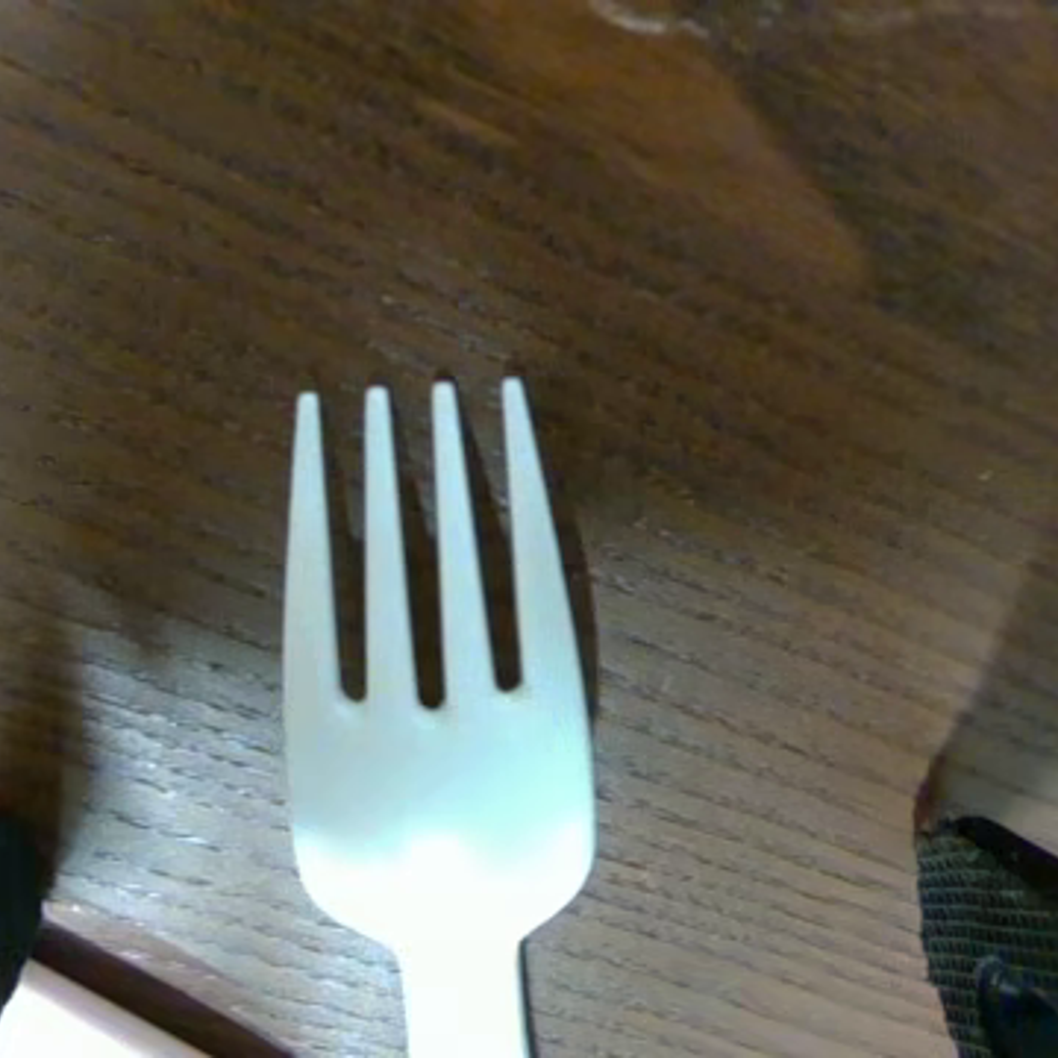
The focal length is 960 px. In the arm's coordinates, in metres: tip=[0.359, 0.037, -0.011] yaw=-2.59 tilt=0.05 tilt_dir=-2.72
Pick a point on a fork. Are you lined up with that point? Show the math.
Fork: pixel (442, 794)
Going straight down, the gripper lands at: (456, 867)
Offset right in the picture ~ -0.001 m
Offset up in the picture ~ 0.011 m
Picture right, in the arm's axes = (cos(yaw), sin(yaw)) = (cos(-2.59), sin(-2.59)) = (-0.852, -0.524)
Picture up, in the arm's axes = (-sin(yaw), cos(yaw)) = (0.524, -0.852)
Move = offset right * picture right + offset up * picture up = -0.001 * (-0.852, -0.524) + 0.011 * (0.524, -0.852) = (0.007, -0.009) m
New position = tip + move = (0.359, 0.037) + (0.007, -0.009) = (0.366, 0.028) m
Distance to move = sqrt(0.007**2 + (-0.009)**2) = 0.011 m
Lined up (within 0.02 m)? 0.011 < 0.02, so yes
